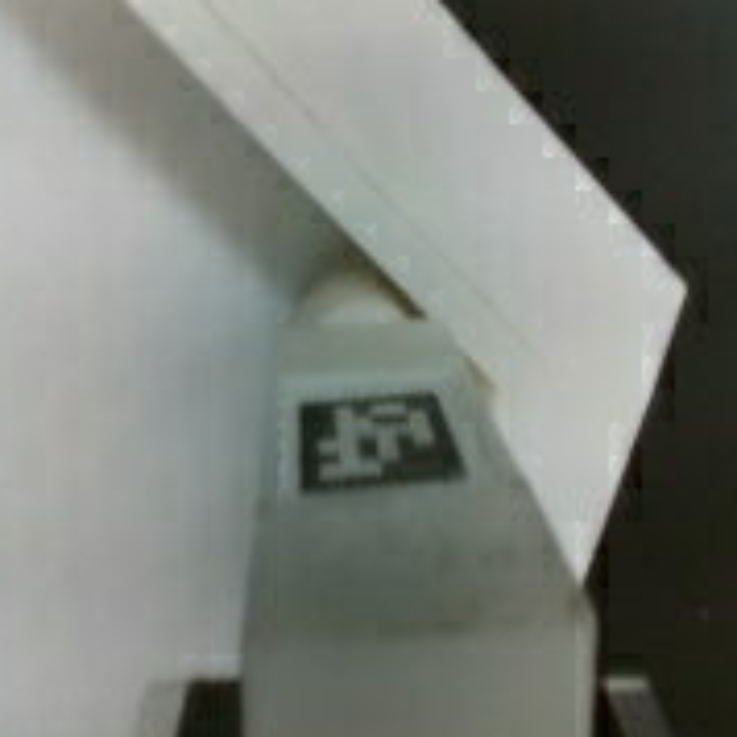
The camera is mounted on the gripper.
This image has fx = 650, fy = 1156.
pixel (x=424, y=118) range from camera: 115 millimeters
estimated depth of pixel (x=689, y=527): 161 millimeters
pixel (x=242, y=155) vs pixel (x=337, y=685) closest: pixel (x=337, y=685)
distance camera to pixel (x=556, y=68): 144 millimeters
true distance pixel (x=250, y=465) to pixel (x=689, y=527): 106 millimeters
